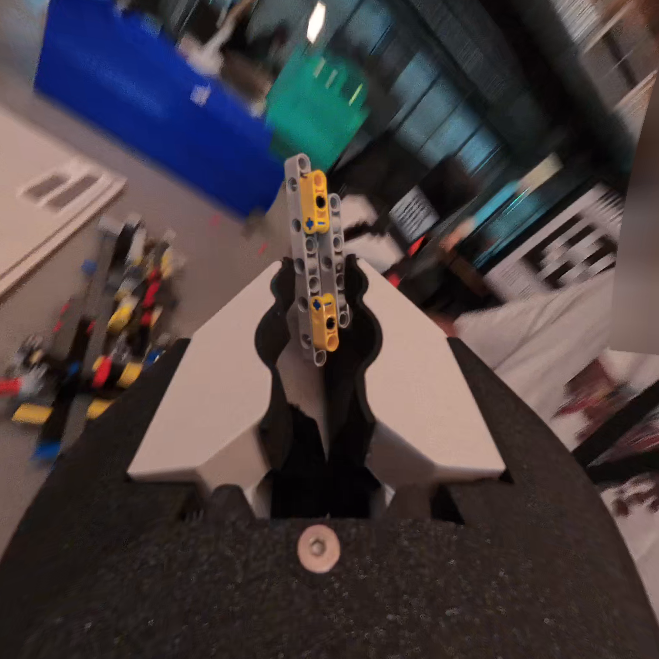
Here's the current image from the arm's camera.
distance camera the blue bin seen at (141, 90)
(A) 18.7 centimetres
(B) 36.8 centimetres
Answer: (B)
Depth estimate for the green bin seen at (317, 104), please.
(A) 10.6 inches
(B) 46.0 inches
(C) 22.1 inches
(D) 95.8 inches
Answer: (B)
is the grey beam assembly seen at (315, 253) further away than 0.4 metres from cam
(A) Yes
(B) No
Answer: (B)
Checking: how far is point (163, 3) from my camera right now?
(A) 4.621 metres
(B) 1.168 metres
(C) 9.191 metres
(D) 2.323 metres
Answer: (A)
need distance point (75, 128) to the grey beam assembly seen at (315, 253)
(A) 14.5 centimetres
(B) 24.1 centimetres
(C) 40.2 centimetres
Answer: (C)
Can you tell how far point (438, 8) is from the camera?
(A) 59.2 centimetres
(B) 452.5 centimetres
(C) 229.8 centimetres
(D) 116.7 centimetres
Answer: (B)
